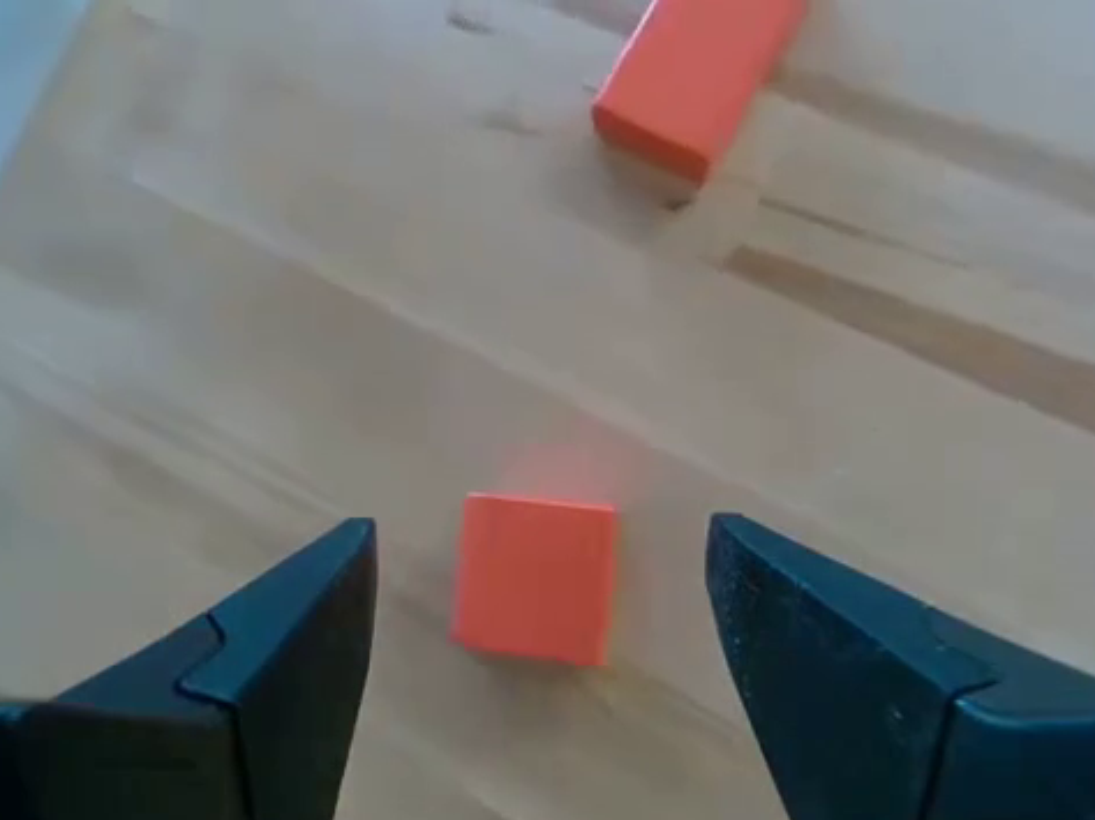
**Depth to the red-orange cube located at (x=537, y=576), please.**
Relative to the camera, the red-orange cube located at (x=537, y=576) sits at a depth of 0.147 m.

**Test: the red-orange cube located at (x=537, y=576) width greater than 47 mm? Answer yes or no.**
no

